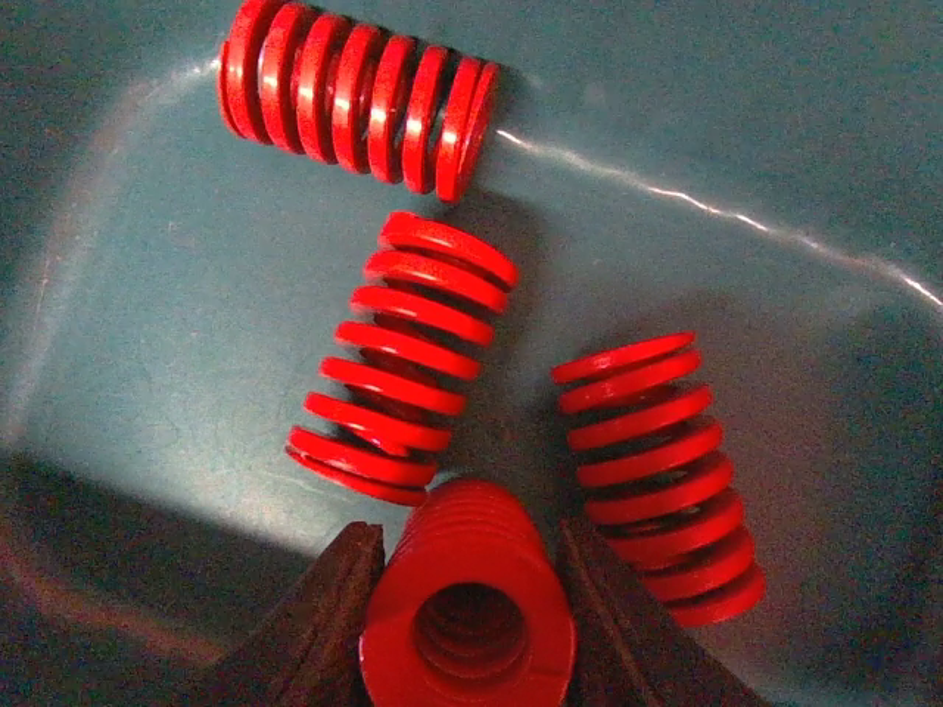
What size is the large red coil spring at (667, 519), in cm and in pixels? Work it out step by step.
Actual span ≈ 5.1 cm
Opposite edges: (618, 347), (697, 625)
Span in pixels = sqrt((697 - 618)^2 + (625 - 347)^2) = 289 px
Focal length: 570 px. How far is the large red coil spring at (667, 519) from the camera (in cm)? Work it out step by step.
Depth = focal length * actual span / span in pixels = 570 * 5.1 / 289 = 10.1 cm
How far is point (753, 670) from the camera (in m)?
0.127
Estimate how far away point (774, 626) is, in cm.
12.8
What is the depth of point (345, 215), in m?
0.133
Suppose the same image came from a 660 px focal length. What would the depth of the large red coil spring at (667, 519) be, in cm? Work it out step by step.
Depth = focal length * actual span / span in pixels = 660 * 5.1 / 289 = 11.6 cm
